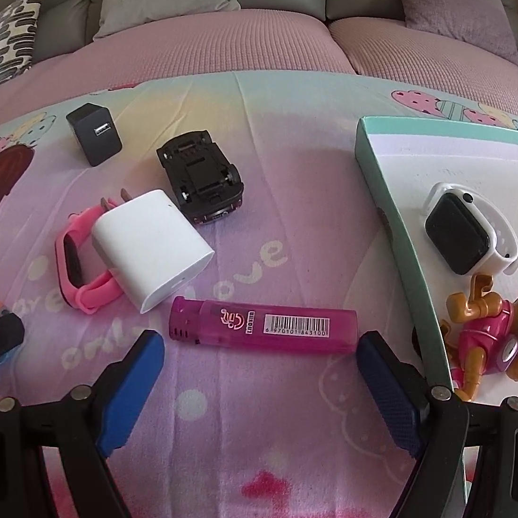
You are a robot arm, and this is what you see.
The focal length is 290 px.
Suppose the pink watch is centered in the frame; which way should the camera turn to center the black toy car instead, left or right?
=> Right
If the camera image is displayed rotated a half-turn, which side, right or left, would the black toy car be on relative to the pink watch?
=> Left
